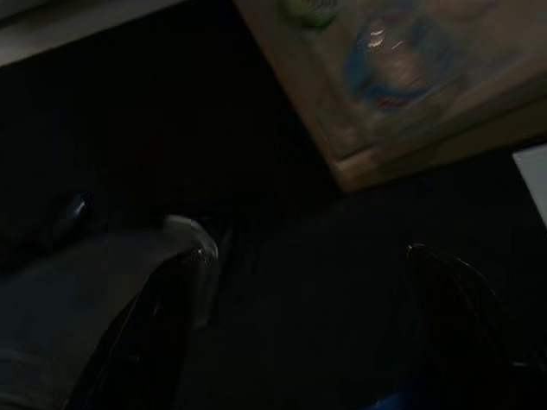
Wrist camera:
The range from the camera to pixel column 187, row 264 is 10 centimeters.
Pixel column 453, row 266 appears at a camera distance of 11 centimeters.
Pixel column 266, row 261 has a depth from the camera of 61 centimeters.
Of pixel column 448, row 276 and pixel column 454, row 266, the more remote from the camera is pixel column 454, row 266.
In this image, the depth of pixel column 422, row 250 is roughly 13 centimeters.
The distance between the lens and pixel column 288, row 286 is 61 centimeters.
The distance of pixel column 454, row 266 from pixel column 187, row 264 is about 8 centimeters.
